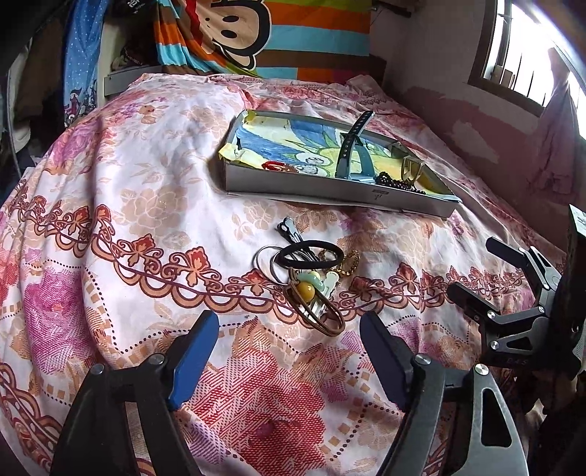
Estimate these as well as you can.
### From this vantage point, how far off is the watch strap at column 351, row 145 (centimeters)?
23.4

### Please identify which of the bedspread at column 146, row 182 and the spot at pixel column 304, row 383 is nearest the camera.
spot at pixel column 304, row 383

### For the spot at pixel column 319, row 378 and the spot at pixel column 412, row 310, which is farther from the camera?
spot at pixel column 412, row 310

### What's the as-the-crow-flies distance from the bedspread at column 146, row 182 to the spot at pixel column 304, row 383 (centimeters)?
23.0

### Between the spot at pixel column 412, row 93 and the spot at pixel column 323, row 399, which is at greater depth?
spot at pixel column 412, row 93

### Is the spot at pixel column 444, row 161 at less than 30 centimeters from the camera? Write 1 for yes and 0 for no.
0

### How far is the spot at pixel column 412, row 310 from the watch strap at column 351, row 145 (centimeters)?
19.0

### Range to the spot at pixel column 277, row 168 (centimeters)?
27.0

